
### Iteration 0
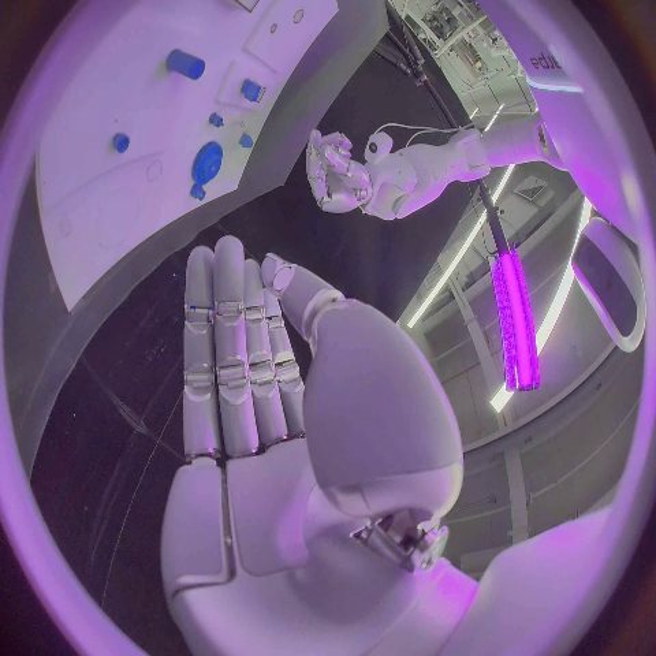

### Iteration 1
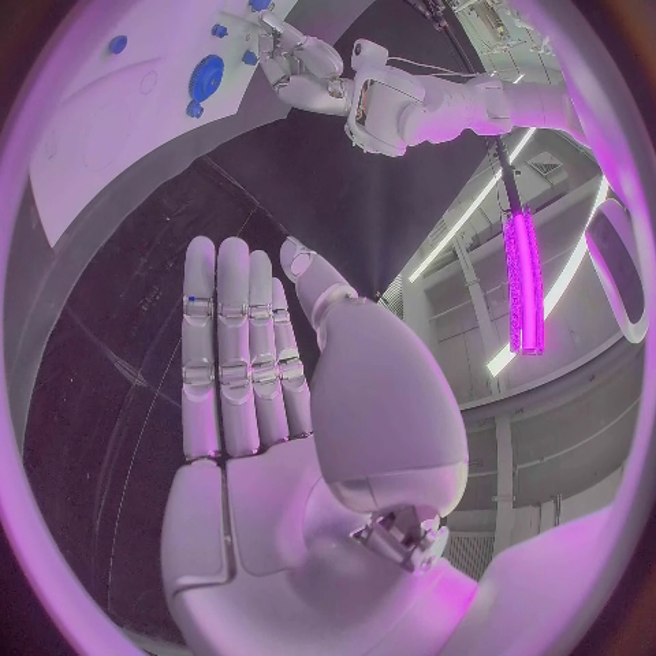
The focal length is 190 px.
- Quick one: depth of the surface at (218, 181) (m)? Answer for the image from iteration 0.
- 0.28 meters from the camera.
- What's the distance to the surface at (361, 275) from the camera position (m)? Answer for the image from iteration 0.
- About 1.18 meters.
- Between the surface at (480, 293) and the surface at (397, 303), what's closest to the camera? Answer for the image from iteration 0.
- I'd say the surface at (397, 303).
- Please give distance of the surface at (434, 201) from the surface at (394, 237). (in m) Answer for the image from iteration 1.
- Around 0.37 meters.
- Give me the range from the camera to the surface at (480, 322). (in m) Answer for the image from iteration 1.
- It's 1.70 meters away.
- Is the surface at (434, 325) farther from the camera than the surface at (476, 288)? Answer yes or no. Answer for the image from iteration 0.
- Yes.
